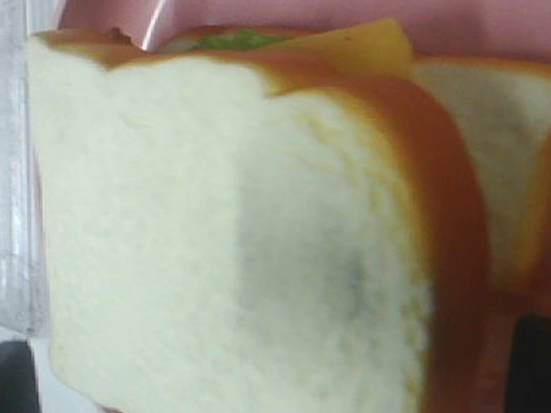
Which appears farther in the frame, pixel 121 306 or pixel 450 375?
pixel 121 306

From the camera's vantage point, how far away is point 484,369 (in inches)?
6.09

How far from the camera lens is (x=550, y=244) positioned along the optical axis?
157 mm

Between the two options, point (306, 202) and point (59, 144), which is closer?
point (306, 202)

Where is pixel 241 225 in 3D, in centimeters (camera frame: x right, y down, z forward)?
(-0.7, 0.4, 15.4)

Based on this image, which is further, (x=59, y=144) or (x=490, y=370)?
(x=59, y=144)

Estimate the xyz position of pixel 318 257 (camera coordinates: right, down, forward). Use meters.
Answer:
(0.009, 0.010, 0.142)

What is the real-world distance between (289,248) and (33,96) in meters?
0.096

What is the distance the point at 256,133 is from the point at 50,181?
3.18 inches

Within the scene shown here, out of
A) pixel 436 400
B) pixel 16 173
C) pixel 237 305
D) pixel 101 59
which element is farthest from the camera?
pixel 16 173

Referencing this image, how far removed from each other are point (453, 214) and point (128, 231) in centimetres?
8.6

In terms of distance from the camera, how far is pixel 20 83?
11.51 inches

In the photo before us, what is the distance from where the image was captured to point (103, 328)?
0.649 feet

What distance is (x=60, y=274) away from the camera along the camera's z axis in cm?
20.8

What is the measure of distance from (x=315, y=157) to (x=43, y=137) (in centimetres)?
9.5

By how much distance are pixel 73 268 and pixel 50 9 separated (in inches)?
4.89

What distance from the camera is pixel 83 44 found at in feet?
0.634

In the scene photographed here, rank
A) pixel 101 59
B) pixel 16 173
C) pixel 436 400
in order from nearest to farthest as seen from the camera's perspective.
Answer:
pixel 436 400, pixel 101 59, pixel 16 173

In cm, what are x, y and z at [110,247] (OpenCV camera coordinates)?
(-4.4, 1.1, 18.8)

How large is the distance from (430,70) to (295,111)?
37 millimetres

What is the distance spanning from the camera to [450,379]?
137 millimetres

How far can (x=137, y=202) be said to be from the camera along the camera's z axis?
0.176 meters

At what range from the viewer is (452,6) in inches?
6.71
